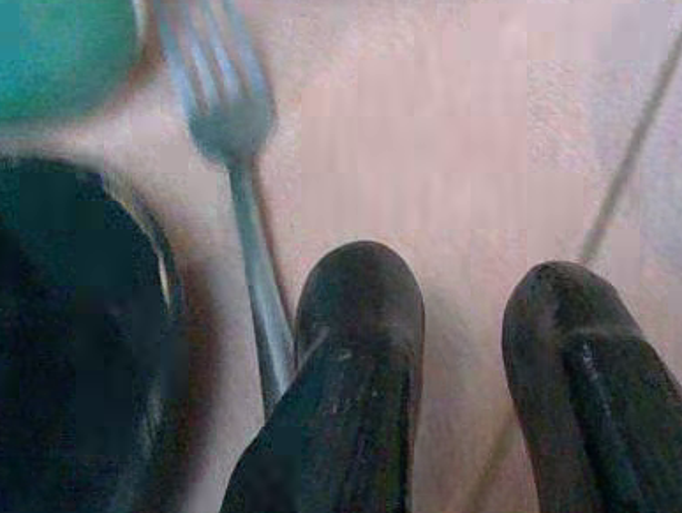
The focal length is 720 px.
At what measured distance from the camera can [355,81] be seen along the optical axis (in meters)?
0.182

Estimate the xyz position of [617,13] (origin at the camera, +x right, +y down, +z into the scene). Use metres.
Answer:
(0.068, -0.060, 0.168)

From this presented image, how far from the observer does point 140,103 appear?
0.661 ft

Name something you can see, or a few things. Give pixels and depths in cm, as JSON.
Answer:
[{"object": "fork", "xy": [229, 134], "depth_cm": 18.1}, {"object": "tiled counter", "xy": [555, 134], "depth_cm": 15.0}]

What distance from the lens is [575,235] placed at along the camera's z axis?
133 mm

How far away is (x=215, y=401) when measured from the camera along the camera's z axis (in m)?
0.133

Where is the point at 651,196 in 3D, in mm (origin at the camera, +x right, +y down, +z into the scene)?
(61, -12, 133)

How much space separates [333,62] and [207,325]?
83 millimetres

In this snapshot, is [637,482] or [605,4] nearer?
[637,482]

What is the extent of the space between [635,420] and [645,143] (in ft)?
0.310

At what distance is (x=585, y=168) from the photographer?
142 mm

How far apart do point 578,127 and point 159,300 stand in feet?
0.307

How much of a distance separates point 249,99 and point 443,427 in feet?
0.355

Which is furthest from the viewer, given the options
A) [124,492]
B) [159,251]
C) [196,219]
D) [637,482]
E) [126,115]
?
[126,115]

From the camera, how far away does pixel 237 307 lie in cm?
14.7

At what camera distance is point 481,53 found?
174 millimetres

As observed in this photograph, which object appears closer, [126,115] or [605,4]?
[605,4]

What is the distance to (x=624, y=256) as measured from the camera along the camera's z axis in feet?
0.417
